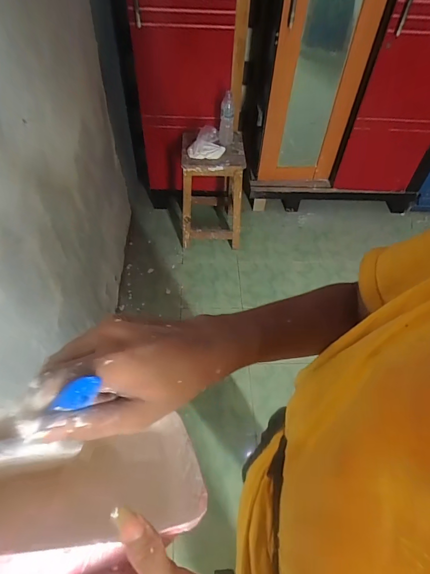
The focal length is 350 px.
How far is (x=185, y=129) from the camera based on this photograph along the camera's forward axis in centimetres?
178.2

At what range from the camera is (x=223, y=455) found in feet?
4.234

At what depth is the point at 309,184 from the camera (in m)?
2.179

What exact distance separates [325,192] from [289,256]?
1.695 feet

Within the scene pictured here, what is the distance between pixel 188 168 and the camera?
5.301 ft

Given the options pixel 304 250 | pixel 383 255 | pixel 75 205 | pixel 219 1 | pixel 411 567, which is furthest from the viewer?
pixel 304 250

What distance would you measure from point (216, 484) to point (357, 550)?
1.156m

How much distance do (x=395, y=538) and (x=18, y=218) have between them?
872 mm

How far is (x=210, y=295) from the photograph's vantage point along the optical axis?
176.7cm

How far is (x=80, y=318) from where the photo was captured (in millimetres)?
1137

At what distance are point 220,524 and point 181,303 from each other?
0.936 meters

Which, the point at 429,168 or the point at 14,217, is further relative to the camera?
the point at 429,168

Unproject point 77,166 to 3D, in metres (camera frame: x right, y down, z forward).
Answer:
(-0.523, -0.460, 1.338)

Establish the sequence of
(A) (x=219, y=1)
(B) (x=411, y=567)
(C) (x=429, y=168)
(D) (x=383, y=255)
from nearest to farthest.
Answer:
(B) (x=411, y=567) → (D) (x=383, y=255) → (A) (x=219, y=1) → (C) (x=429, y=168)

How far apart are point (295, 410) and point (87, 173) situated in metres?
1.340

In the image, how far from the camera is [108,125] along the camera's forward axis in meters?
1.703

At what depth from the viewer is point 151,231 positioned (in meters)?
2.041

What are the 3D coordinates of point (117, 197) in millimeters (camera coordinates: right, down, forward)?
(-496, -455, 1781)

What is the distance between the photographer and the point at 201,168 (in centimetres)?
160.7

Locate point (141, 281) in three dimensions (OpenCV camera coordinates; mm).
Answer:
(-378, -29, 1798)

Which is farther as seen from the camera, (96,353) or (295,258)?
(295,258)

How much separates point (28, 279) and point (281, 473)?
28.72 inches

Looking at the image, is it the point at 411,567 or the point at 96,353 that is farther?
the point at 96,353
